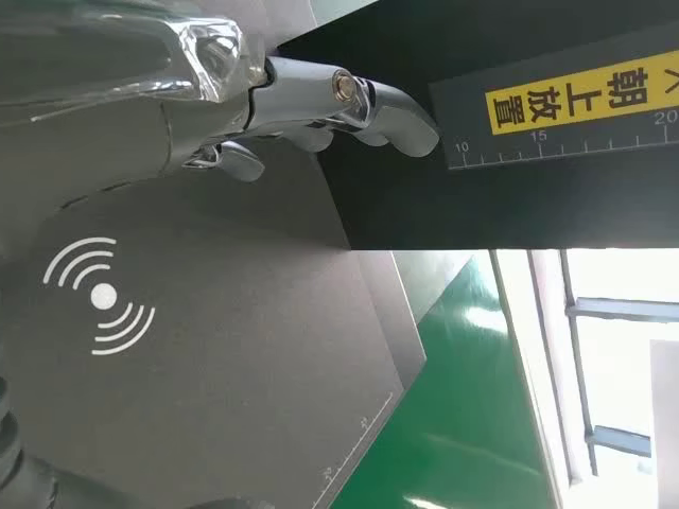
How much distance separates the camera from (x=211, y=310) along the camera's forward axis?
0.818ft

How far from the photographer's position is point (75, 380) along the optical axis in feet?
0.634

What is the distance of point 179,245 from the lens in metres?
0.236

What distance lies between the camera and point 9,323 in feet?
0.570

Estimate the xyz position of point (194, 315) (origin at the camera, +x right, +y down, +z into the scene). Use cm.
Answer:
(-7.8, 3.3, 24.1)

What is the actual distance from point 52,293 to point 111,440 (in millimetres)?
74

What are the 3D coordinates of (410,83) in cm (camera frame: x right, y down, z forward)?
(3.8, -9.2, 24.8)

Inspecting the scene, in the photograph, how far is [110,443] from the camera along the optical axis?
204mm

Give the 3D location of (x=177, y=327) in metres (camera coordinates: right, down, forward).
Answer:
(-0.084, 0.038, 0.234)

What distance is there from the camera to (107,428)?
0.668 ft

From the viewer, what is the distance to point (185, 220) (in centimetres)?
23.8

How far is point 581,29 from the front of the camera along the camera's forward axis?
193 mm

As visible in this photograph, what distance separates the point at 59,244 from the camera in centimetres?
19.0

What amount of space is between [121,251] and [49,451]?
91mm
